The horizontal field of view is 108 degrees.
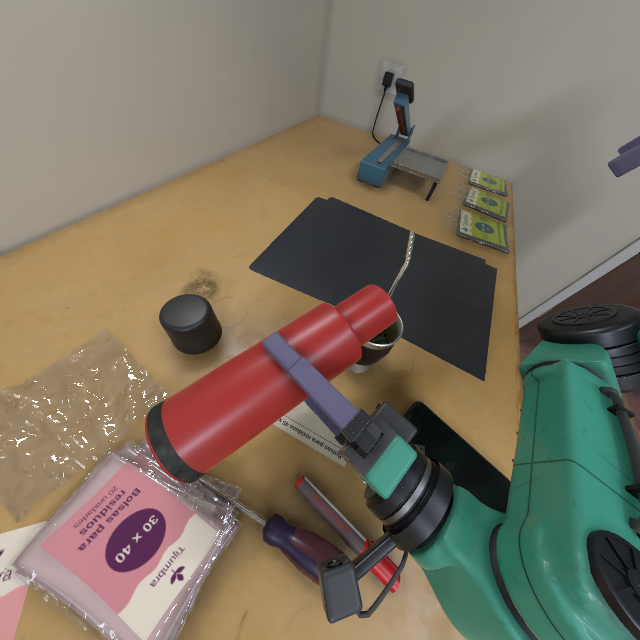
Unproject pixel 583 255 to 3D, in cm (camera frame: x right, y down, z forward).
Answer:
(118.5, -29.0, 104.4)

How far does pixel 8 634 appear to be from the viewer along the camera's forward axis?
199mm

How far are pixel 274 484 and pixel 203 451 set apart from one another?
14.2cm

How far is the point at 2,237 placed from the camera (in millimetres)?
412

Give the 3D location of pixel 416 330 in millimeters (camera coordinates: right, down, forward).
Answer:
(187, 20, 451)

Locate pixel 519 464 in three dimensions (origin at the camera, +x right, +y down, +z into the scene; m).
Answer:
(0.159, 0.115, 0.185)

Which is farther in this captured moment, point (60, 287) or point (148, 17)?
point (148, 17)

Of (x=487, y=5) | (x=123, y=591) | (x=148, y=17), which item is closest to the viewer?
(x=123, y=591)

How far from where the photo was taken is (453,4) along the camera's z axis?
2.450ft

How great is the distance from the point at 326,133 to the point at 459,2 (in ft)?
1.744

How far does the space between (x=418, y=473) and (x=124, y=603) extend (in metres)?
0.269

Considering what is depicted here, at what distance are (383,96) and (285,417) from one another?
1.267 metres

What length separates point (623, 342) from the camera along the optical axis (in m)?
0.249

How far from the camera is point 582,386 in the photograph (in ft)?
0.697

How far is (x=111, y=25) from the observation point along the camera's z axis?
1.359 ft

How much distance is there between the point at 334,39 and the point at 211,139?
2.399 feet

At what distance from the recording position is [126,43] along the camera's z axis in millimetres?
441

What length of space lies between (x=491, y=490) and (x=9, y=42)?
92.0cm

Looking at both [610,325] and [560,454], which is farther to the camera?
[610,325]

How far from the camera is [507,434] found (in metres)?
0.361

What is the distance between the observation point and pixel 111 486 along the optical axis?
9.24 inches

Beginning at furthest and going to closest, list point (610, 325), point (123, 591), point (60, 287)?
point (60, 287) > point (610, 325) > point (123, 591)

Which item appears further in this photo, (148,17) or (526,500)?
(148,17)
